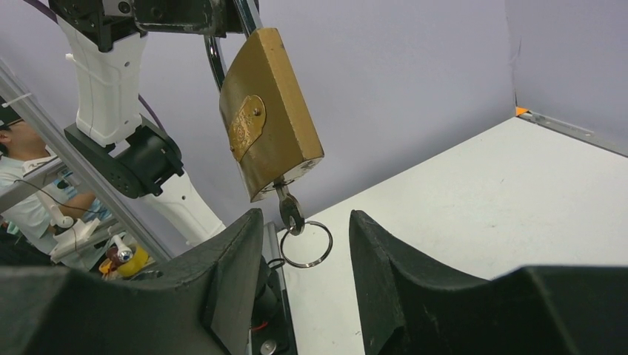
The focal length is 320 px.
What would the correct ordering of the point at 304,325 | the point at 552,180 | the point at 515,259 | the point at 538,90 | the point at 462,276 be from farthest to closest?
the point at 538,90, the point at 552,180, the point at 304,325, the point at 515,259, the point at 462,276

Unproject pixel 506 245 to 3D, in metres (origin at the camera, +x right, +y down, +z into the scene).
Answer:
(0.336, 0.118, 0.551)

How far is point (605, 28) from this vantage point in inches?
22.51

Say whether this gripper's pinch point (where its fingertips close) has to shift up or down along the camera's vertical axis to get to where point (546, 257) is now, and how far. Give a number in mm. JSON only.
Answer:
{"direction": "down", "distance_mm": 110}

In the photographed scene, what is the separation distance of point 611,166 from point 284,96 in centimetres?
75.2

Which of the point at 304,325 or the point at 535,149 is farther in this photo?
the point at 535,149

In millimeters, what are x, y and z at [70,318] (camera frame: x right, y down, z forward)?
(-27, 16, 35)

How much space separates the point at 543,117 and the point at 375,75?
45.0cm

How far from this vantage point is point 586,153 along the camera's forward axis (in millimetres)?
645

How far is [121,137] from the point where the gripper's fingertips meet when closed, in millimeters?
389

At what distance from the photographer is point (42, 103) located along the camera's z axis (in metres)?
0.65

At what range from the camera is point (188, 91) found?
2.274 ft

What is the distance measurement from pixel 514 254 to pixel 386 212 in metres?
0.27

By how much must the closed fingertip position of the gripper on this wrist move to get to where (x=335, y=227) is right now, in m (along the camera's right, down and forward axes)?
(0.061, 0.103, 0.626)

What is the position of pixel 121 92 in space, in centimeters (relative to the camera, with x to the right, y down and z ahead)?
(-22.1, -9.8, 37.1)

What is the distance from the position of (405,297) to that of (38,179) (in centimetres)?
105.5

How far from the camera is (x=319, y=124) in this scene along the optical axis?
79.2cm

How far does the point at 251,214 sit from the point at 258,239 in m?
0.01

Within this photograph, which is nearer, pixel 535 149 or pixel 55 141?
pixel 55 141

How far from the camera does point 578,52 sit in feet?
2.10

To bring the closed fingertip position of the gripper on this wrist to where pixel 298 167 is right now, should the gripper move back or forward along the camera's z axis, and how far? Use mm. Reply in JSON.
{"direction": "back", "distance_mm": 38}

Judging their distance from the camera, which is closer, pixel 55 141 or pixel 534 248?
pixel 534 248

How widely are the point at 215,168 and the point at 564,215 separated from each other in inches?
28.37

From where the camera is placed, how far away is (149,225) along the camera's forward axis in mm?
811

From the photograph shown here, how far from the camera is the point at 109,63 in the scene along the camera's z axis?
324 mm

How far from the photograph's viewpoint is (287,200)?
13.4cm

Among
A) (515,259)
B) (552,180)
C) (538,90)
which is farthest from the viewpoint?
(538,90)
